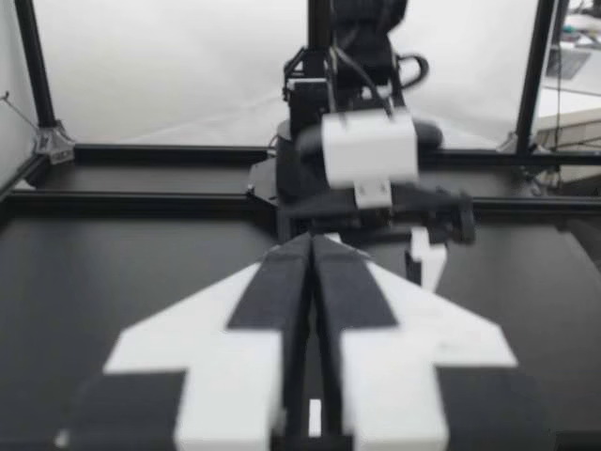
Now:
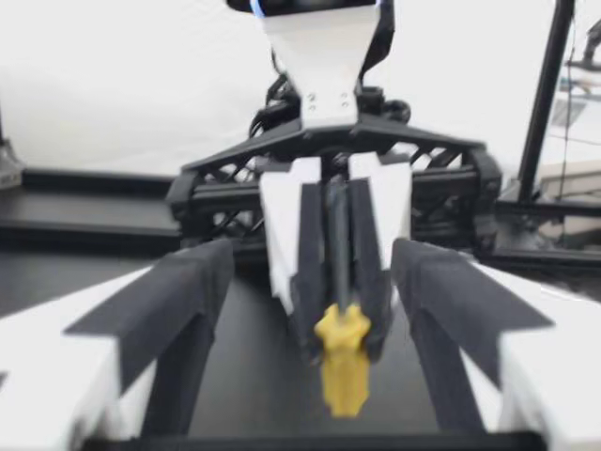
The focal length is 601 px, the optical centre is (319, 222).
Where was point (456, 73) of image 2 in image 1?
[457, 39]
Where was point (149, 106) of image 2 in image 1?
[181, 82]
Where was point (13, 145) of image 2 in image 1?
[64, 125]
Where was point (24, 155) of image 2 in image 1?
[73, 132]
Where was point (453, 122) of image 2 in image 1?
[456, 83]
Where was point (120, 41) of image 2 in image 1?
[152, 25]
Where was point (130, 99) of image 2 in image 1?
[163, 76]
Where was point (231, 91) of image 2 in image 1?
[253, 64]
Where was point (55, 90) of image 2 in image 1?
[97, 73]
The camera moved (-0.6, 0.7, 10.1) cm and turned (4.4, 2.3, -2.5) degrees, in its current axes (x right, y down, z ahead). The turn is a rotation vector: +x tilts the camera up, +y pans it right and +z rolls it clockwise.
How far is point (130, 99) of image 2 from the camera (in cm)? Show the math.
Same point in image 1: (163, 76)
Lens distortion: small
Corrected for the turn = (163, 76) rotated by (-4.4, -2.3, 2.5) degrees = (145, 116)
Shift in y = 116 − 99 = 17 px
Pixels from centre = 116 − 222 = -106 px
Depth = (focal length × move down − pixels from centre × move ahead) / shift = (601 × 0.7 − (-106) × 10.1) / 17 = (420.7 − (-1070.6)) / 17 = 1491.3 / 17 = 87.7 cm
